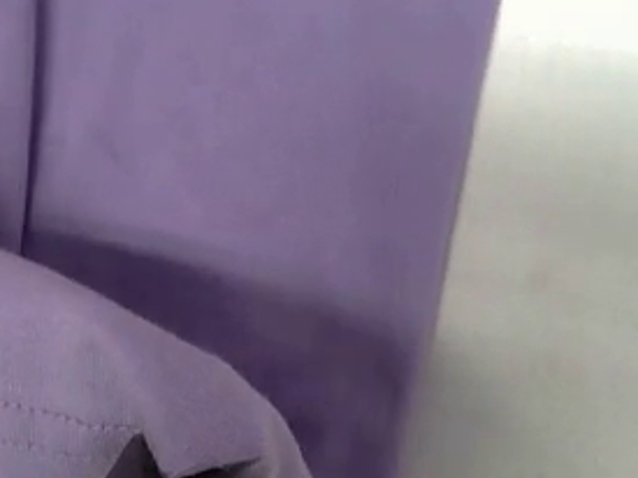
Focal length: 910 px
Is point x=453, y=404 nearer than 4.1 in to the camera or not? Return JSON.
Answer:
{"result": false}
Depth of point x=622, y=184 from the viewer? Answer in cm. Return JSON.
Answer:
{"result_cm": 21.5}
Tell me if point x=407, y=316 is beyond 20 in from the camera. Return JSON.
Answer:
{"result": false}
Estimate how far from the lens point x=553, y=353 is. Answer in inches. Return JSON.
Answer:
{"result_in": 8.9}
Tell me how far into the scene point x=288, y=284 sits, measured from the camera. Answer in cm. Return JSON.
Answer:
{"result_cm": 23.7}
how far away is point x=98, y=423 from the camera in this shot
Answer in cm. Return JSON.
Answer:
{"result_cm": 14.7}
